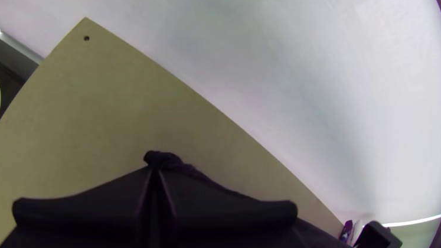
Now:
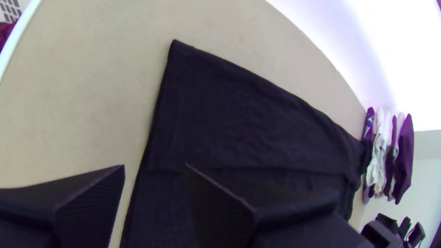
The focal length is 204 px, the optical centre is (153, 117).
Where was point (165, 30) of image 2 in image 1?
hidden
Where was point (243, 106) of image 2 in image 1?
out of view
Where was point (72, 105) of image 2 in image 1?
out of view
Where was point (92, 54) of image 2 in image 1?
hidden
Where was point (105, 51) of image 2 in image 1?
hidden
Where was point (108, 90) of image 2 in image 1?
out of view
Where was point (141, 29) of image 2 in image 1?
hidden
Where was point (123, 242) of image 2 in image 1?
out of view
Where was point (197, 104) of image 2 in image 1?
out of view
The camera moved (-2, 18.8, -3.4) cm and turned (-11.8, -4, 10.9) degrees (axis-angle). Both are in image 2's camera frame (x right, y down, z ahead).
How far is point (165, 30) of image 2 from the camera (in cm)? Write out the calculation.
Match in image 1: hidden, so can't triangulate
Depth by eye ≈ 25.0 cm
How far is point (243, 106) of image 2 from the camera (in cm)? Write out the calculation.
Match in image 1: out of view, so can't triangulate
Depth by eye ≈ 26.8 cm
